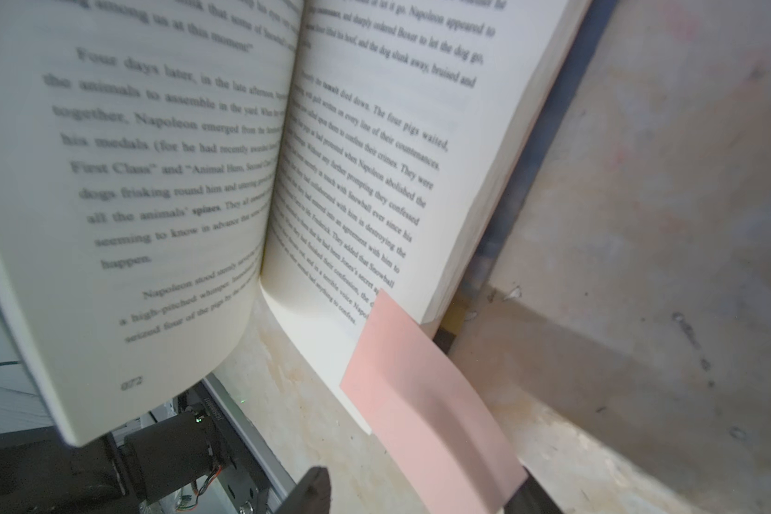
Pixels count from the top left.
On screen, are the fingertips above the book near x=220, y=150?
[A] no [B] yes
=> A
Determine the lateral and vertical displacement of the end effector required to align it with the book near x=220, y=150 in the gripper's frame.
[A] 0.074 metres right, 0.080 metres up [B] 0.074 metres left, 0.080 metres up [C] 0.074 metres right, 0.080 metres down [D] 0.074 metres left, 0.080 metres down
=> B
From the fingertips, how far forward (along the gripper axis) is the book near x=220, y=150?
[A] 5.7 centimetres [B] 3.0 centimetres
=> A
